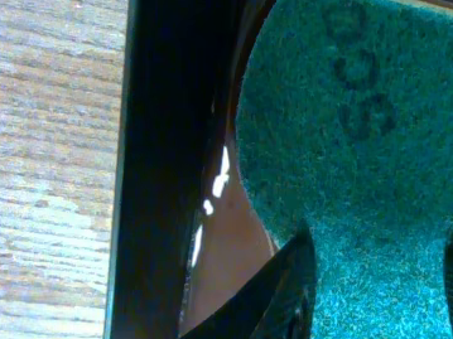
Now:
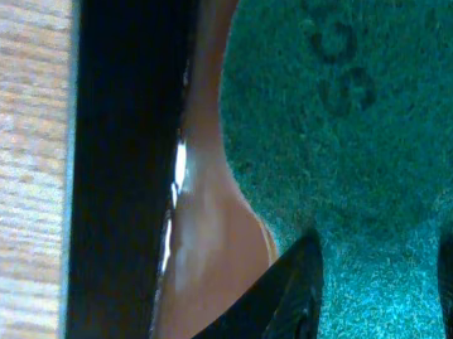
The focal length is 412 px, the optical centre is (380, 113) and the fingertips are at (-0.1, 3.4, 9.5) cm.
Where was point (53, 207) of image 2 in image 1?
[70, 230]
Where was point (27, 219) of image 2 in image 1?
[41, 244]
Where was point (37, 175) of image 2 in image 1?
[52, 199]
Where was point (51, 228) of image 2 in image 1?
[69, 252]
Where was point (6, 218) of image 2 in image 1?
[19, 243]
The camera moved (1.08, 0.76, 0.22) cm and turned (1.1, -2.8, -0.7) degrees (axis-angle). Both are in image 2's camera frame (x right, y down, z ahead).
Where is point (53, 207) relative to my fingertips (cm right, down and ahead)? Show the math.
Match in image 1: (70, 230)
Lens distortion: small
With the camera's turn undone = (70, 230) rotated by (-1.1, 2.8, 0.7) degrees = (97, 231)
Disparity in x = 97 - 53 = 44 px
Pixels from centre = 97 - 380 = -283 px
Depth = (focal length * move right - pixels from centre * move ahead) / disparity = (412 * 1.08 - (-283) * 0.22) / 44 = (444.96 - (-62.26)) / 44 = 507.22 / 44 = 11.5 cm
Right of the camera: about -9.3 cm
Down from the camera: about 2.7 cm
Offset = (right, down, depth) - fingertips = (-9.3, 2.7, 11.5) - (-0.1, 3.4, 9.5) = (-9.2, -0.7, 2.0) cm
Between the fingers? no
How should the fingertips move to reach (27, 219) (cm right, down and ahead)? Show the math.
Match in image 1: (41, 244)
Lens distortion: small
With the camera's turn undone = (41, 244) rotated by (-1.1, 2.8, 0.7) degrees = (70, 244)
Disparity in x = 70 - 27 = 43 px
Pixels from centre = 70 - 380 = -310 px
Depth = (focal length * move right - pixels from centre * move ahead) / disparity = (412 * 1.08 - (-310) * 0.22) / 43 = (444.96 - (-68.2)) / 43 = 513.16 / 43 = 11.9 cm
Right of the camera: about -10.4 cm
Down from the camera: about 3.1 cm
Offset = (right, down, depth) - fingertips = (-10.4, 3.1, 11.9) - (-0.1, 3.4, 9.5) = (-10.3, -0.3, 2.4) cm
Between the fingers? no
